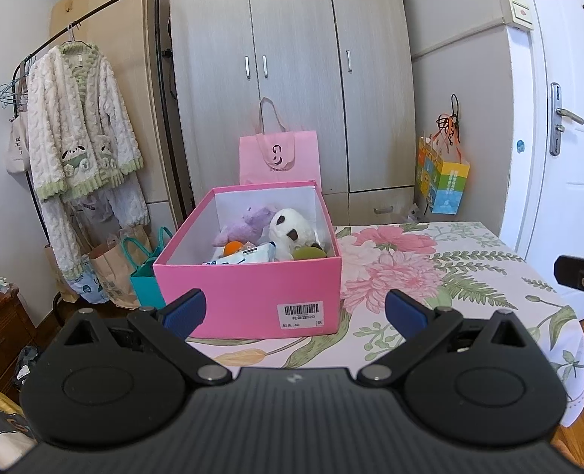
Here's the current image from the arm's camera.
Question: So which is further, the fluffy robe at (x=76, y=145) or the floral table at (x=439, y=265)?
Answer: fluffy robe

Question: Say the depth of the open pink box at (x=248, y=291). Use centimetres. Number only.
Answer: 28.6

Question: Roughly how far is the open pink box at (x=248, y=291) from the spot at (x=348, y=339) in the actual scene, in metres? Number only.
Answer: 0.131

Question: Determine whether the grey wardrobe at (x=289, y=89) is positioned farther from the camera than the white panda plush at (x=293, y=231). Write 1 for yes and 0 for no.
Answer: 1

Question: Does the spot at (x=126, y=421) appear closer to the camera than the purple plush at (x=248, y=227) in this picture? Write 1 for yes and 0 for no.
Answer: 1

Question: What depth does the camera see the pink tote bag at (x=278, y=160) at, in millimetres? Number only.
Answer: 1055

